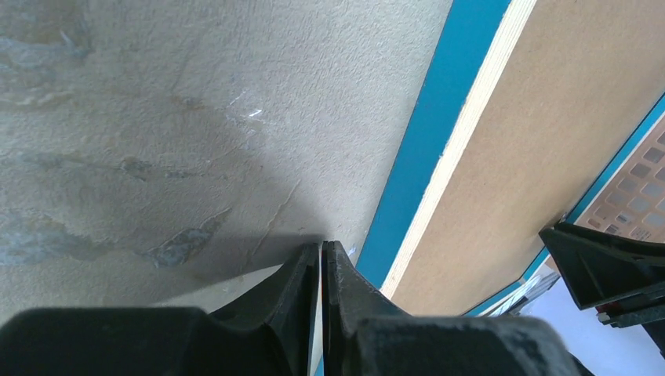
Kindly provide the distance between the surface at x=573, y=82 and the surface at x=604, y=161.
0.209 m
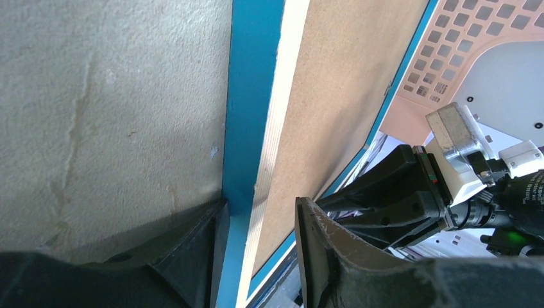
Kindly provide the distance between the surface at x=67, y=178 and the surface at x=459, y=201.
0.261 m
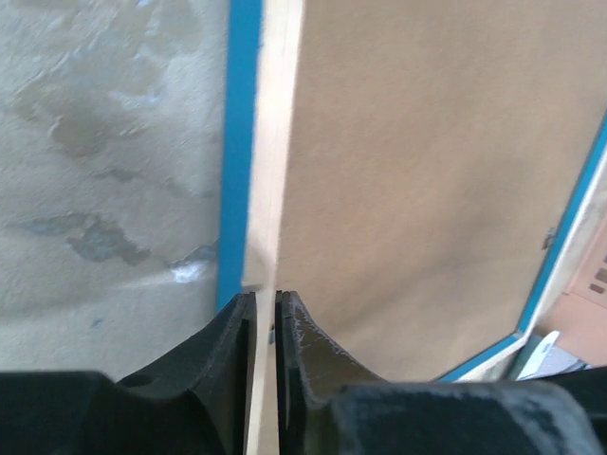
Kindly provide the distance between the surface at x=600, y=181 and the surface at x=297, y=62.
0.404 m
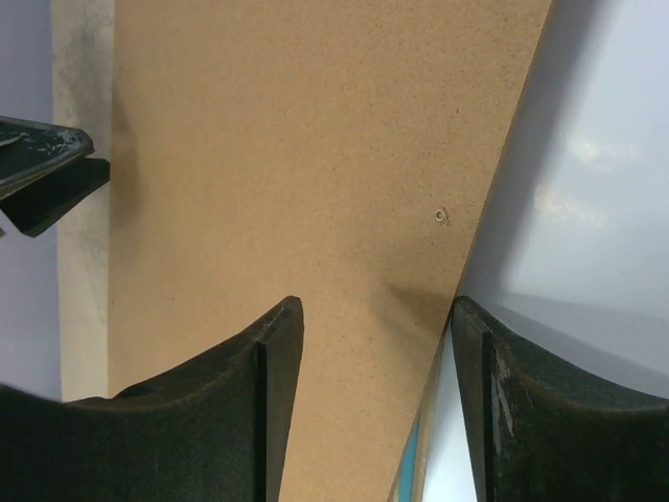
Kindly provide the distance between the surface at x=370, y=286 and the surface at x=215, y=45.
0.149 m
